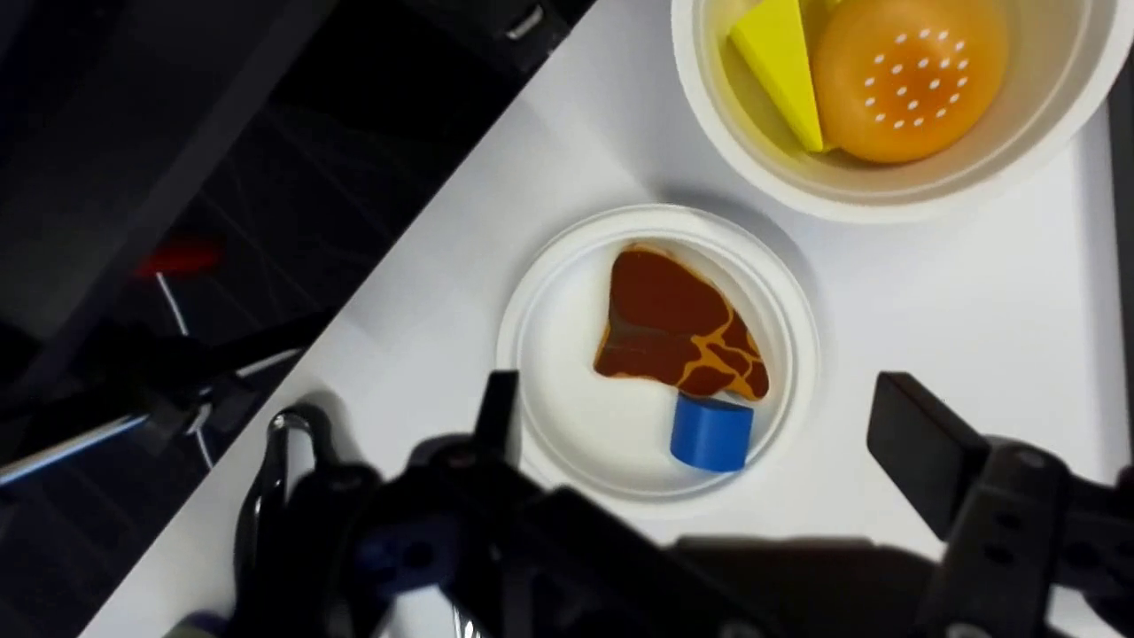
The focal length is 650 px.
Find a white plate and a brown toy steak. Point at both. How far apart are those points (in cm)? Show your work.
White plate: at (596, 417), depth ~ 31.5 cm
Brown toy steak: at (679, 342), depth ~ 28.9 cm
Difference across the image ~ 5.2 cm
Depth difference = 31.5 - 28.9 = 2.6 cm
Straight-line distance = sqrt(difference across the image**2 + depth difference**2) = sqrt(5.2**2 + 2.6**2) = 5.8 cm
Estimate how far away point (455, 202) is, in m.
0.309
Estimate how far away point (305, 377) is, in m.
0.336
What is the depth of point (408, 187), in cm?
102.2
